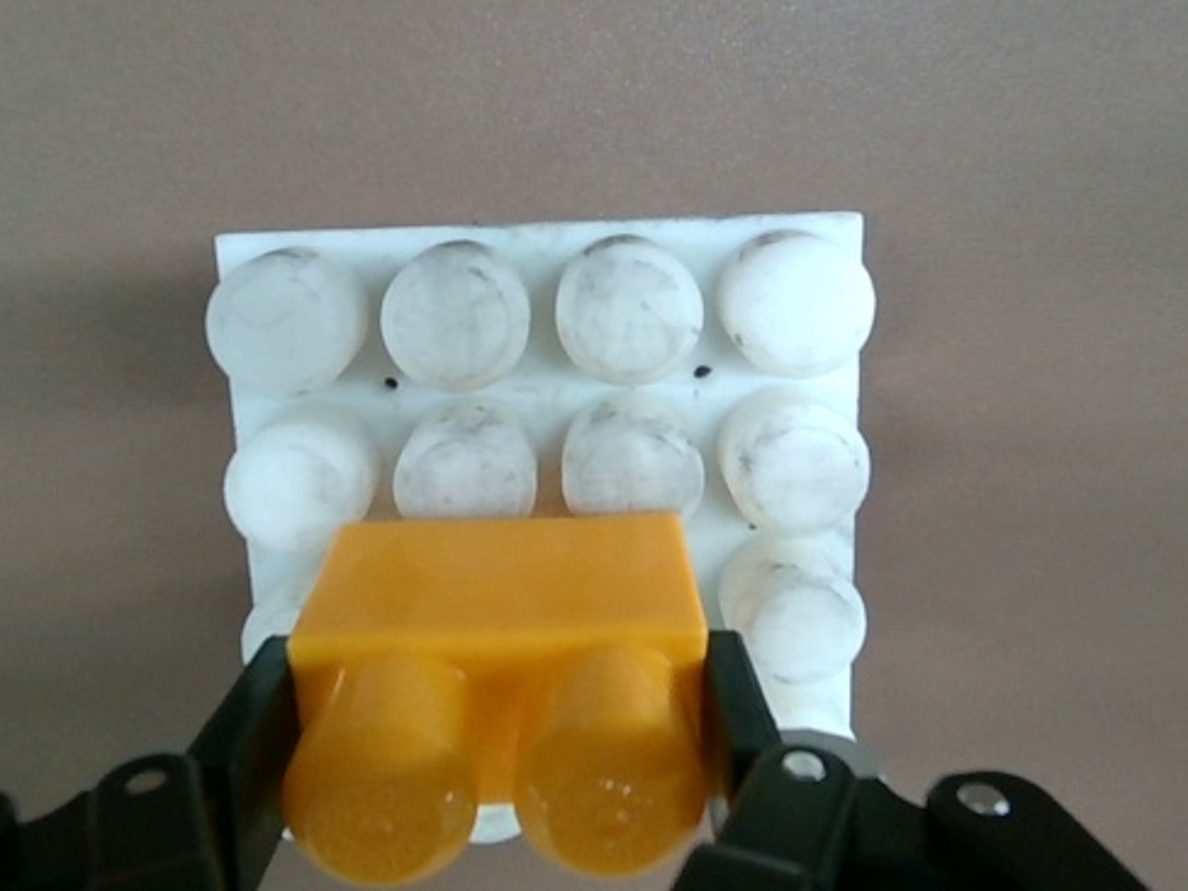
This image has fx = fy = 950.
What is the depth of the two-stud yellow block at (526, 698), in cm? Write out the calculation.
Actual size ~ 5.9 cm
Endpoints: (299, 705), (698, 693)
Apparent size = sqrt((698 - 299)**2 + (705 - 693)**2) = 399 px
Depth = focal length * actual size / apparent size = 950 * 5.9 / 399 = 14.0 cm
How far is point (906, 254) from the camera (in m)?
0.19
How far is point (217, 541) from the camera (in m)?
0.20
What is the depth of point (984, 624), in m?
0.21
